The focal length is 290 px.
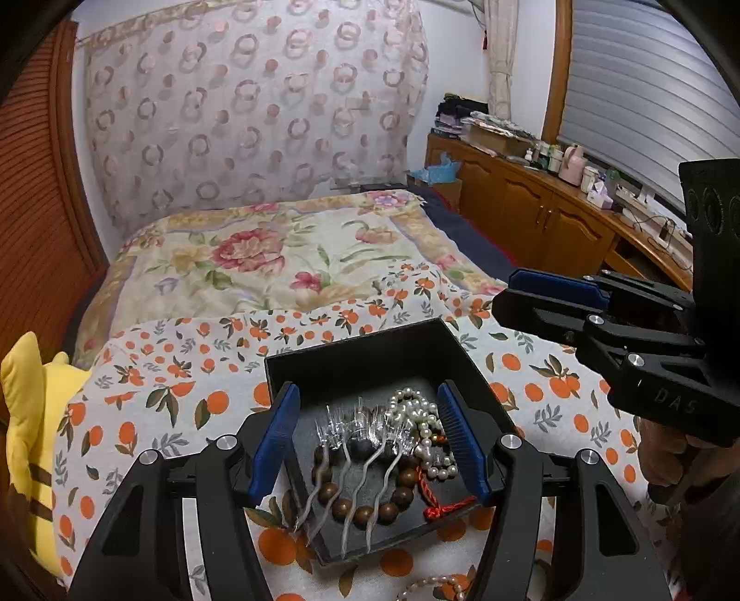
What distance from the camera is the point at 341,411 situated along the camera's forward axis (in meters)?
0.200

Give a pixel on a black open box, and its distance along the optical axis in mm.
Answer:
(356, 356), 194 mm

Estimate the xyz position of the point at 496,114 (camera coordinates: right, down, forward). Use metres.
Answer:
(0.877, -1.392, 1.474)

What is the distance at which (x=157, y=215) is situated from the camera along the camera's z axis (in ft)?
4.700

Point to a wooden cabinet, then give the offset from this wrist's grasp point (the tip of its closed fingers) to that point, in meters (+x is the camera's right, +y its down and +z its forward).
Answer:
(532, 208), offset (0.853, -0.593, 1.116)

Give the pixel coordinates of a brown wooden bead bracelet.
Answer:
(365, 508)

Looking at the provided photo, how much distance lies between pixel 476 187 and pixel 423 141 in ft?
2.152

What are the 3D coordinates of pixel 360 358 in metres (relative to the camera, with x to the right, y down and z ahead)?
(-0.007, 0.030, 0.196)

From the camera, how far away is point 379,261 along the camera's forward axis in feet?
2.820

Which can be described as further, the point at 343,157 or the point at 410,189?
the point at 343,157

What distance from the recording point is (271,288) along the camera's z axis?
0.724m

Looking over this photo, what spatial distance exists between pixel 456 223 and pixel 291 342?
84.9 centimetres

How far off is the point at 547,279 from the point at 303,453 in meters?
0.190

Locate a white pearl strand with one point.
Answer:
[426, 425]

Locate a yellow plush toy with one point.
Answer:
[27, 415]

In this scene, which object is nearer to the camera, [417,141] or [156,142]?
[156,142]

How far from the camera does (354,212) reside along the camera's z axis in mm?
1117

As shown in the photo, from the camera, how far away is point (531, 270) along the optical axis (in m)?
0.138

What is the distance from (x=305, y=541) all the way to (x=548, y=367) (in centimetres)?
26.8

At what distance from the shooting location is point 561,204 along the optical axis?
1.078m

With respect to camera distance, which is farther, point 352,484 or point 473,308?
point 473,308

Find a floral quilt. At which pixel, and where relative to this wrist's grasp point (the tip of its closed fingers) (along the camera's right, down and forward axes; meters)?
[278,250], offset (-0.300, -0.246, 0.751)

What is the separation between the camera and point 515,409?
8.43 inches
